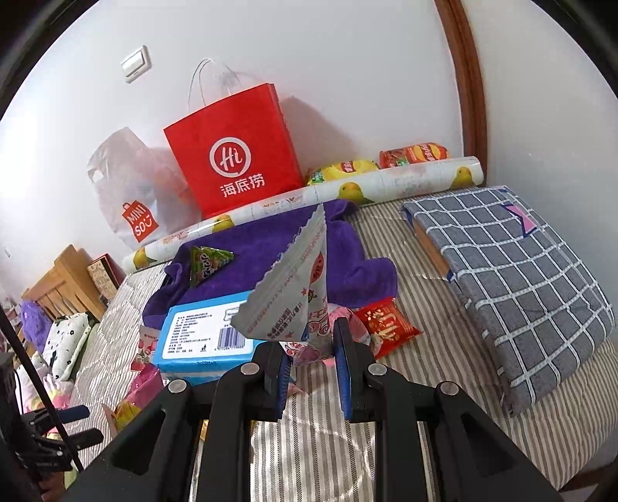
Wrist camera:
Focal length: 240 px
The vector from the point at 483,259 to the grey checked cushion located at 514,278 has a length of 5 cm.
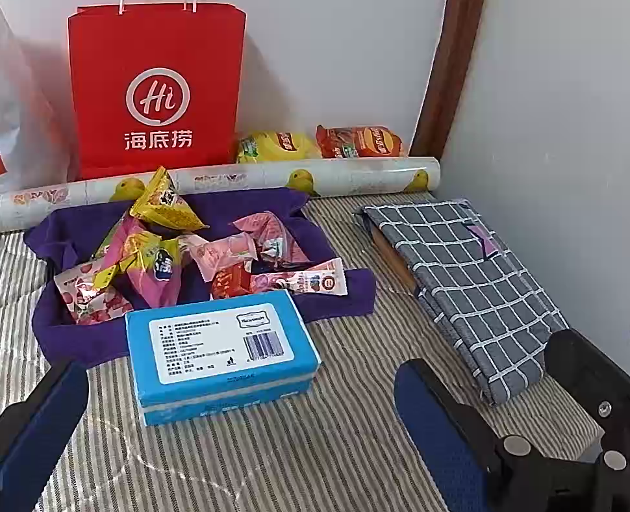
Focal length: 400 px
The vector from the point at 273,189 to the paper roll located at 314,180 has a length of 7 cm.
